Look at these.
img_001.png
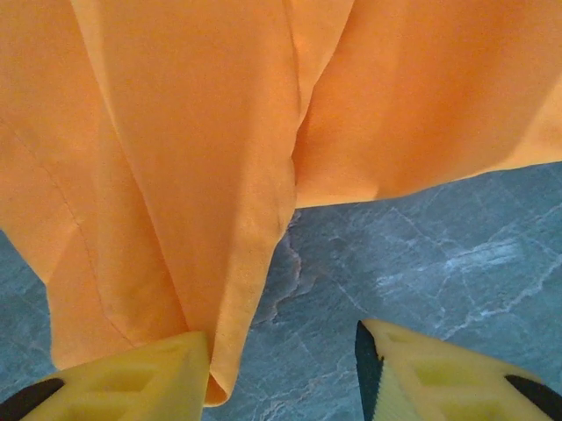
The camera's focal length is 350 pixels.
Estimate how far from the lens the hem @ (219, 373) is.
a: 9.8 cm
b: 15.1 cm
a
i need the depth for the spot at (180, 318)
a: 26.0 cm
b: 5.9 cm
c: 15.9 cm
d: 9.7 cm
d
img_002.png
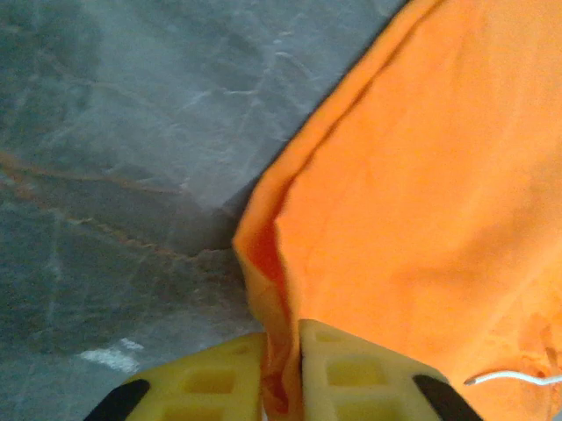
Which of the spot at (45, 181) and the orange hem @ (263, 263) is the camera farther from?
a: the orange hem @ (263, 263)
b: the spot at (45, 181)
a
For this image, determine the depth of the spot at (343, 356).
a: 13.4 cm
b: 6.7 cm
b
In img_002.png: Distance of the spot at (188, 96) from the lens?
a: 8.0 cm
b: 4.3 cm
a
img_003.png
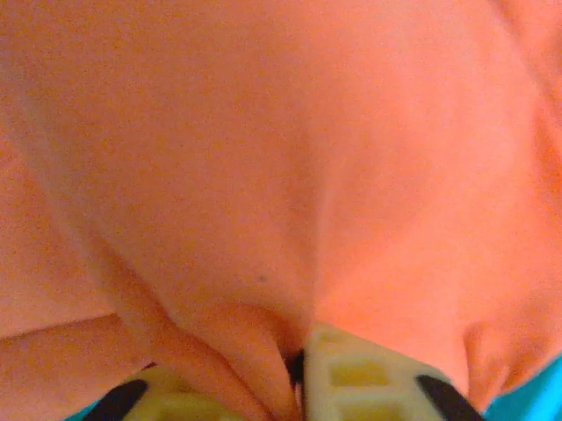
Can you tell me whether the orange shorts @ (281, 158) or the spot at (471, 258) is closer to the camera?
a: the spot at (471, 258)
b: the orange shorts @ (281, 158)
b
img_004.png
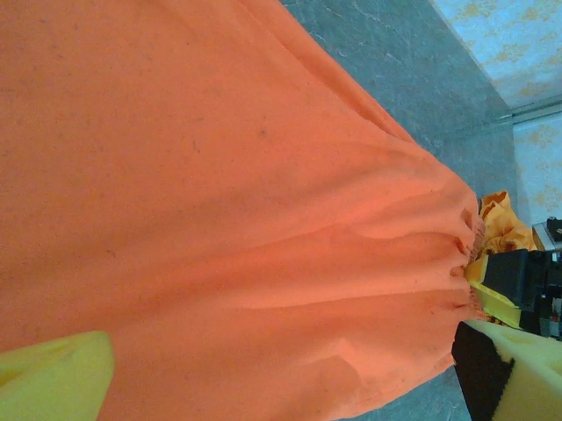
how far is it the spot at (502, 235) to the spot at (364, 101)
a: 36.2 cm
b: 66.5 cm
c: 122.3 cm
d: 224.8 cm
a
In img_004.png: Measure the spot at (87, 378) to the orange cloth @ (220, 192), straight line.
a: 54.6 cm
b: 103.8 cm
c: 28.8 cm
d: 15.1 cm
d
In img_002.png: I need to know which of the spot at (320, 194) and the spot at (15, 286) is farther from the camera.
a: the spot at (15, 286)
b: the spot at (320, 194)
b
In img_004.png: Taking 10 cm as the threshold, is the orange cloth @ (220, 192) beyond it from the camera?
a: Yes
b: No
a
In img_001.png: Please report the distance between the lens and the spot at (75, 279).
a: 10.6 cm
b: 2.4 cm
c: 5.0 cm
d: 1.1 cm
a
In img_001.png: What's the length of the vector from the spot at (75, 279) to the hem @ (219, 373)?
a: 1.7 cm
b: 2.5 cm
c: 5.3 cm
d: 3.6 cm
c
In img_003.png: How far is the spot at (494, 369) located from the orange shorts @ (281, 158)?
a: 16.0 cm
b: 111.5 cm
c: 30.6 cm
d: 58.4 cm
a
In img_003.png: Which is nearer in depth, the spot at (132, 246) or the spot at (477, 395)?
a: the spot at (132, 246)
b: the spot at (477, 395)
a
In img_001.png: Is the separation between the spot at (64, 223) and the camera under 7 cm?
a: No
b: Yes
a
